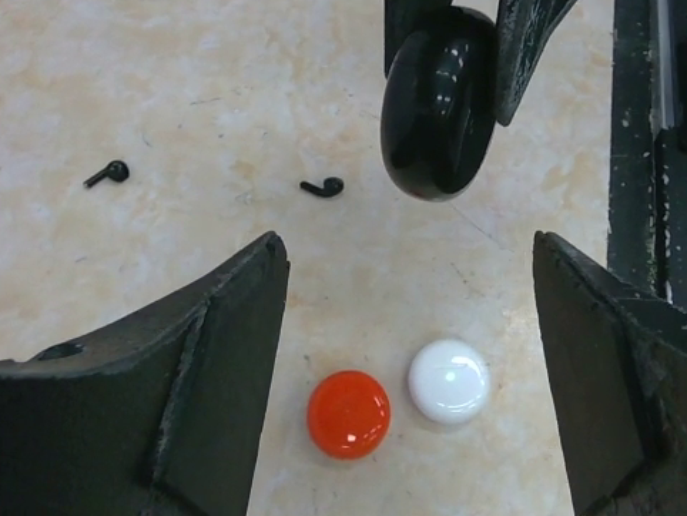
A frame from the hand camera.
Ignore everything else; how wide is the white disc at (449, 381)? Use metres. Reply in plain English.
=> A gripper closing on the white disc at (449, 381) needs an opening of about 0.049 metres.
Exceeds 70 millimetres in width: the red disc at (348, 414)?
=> no
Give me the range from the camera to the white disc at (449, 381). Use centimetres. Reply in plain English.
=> From where the picture was taken, the white disc at (449, 381) is about 33.0 centimetres away.
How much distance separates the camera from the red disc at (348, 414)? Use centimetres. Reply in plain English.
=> In this image, the depth of the red disc at (348, 414) is roughly 32.0 centimetres.
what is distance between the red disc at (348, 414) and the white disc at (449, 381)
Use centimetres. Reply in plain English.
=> The distance of the red disc at (348, 414) from the white disc at (449, 381) is about 6.2 centimetres.
